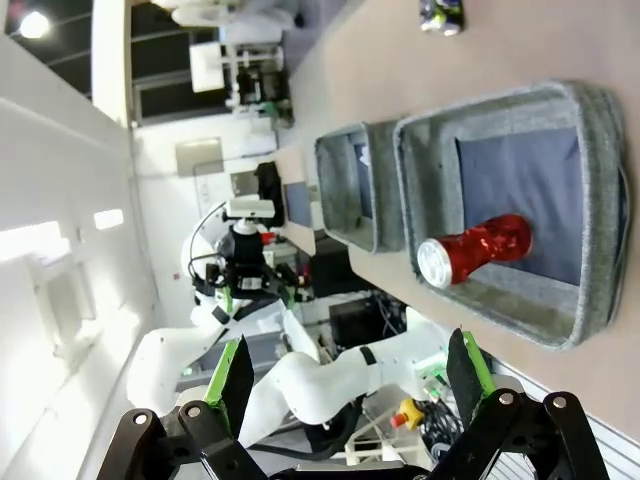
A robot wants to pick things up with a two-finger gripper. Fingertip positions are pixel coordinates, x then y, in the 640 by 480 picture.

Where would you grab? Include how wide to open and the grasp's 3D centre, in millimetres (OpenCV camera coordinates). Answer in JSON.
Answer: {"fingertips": [[451, 224], [464, 292]], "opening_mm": 70, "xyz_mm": [142, 10, 352]}

